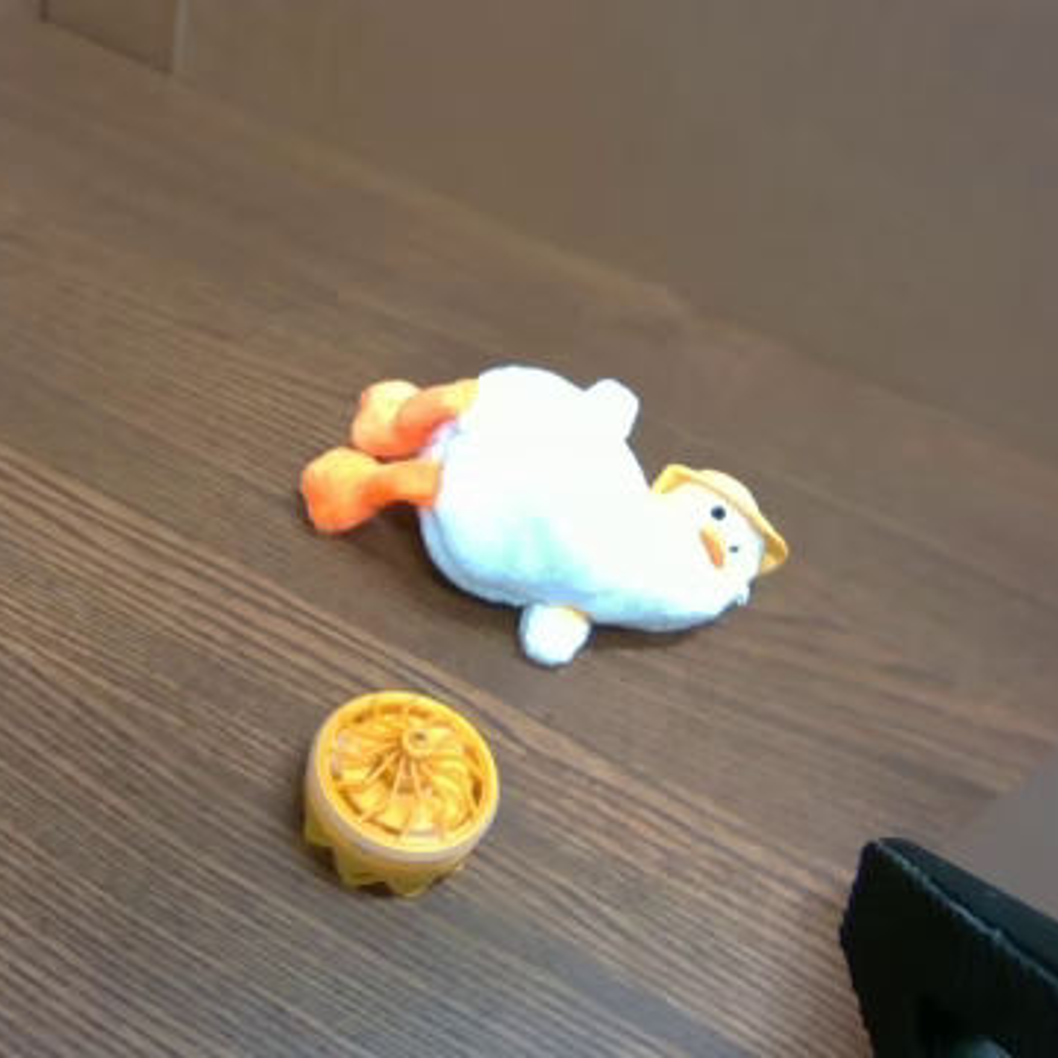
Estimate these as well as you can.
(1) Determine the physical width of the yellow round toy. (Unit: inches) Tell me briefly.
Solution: The width across the yellow round toy works out to 2.0 inches.
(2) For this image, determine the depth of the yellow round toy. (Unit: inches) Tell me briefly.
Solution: Measured from the camera, the yellow round toy is 9.7 inches away.
